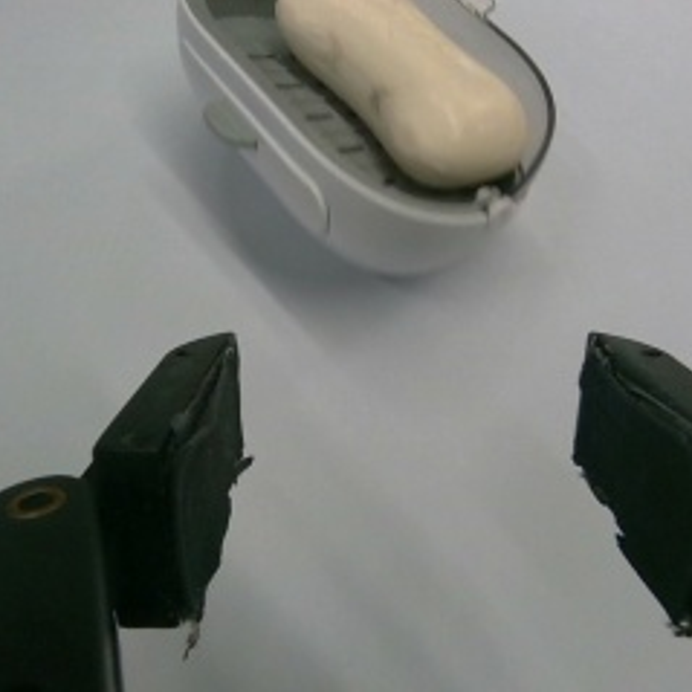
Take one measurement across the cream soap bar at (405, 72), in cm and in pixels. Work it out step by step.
Actual size ~ 3.4 cm
Opposite edges: (360, 118), (442, 36)
Size in the image = sqrt((442 - 360)**2 + (118 - 36)**2) = 116 px
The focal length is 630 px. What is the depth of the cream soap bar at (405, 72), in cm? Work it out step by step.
Depth = focal length * actual size / size in the image = 630 * 3.4 / 116 = 18.5 cm
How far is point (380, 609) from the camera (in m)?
0.178
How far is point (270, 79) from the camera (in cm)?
19.3
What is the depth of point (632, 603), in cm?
18.1
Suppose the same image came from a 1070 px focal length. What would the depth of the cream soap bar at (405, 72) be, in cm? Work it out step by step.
Depth = focal length * actual size / size in the image = 1070 * 3.4 / 116 = 31.4 cm
